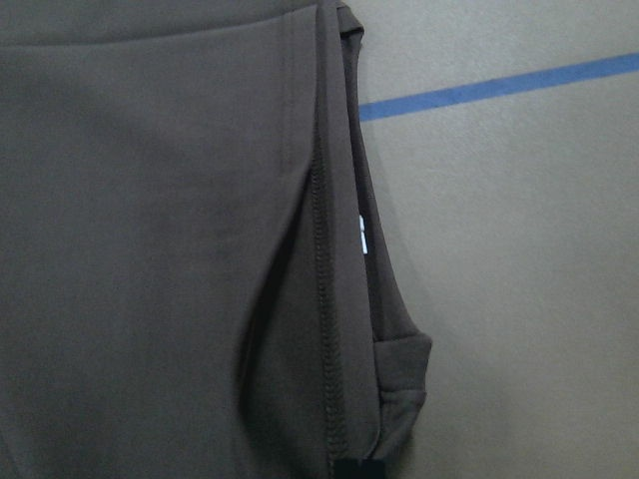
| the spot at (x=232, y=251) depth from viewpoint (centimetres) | 22.4 |
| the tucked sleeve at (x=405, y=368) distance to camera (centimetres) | 18.6 |
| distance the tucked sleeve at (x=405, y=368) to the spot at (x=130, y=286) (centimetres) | 13.9 |
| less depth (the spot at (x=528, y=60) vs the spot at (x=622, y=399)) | spot at (x=622, y=399) |
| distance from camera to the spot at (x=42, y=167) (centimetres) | 26.4 |
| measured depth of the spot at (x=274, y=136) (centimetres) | 24.0 |
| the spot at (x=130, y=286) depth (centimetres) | 23.0 |
